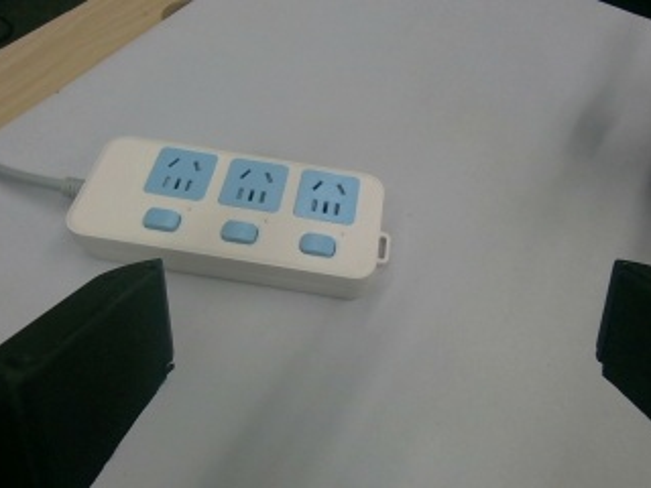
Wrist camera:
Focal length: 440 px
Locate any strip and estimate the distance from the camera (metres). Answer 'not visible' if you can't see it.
(228, 216), 0.243 m
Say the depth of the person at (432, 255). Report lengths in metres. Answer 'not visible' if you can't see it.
not visible
